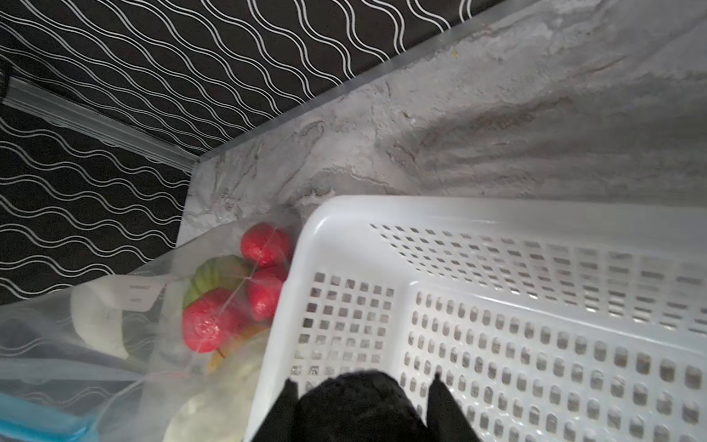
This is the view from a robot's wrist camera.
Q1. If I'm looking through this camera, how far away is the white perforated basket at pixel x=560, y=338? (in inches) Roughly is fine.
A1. 8 inches

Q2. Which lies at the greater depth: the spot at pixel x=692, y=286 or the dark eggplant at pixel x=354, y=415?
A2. The spot at pixel x=692, y=286

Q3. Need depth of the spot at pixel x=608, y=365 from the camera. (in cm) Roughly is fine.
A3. 17 centimeters

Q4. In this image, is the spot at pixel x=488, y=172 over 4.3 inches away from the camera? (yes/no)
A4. Yes

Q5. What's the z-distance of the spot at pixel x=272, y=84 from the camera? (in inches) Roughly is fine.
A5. 19 inches

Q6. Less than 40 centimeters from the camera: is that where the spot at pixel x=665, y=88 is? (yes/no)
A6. Yes

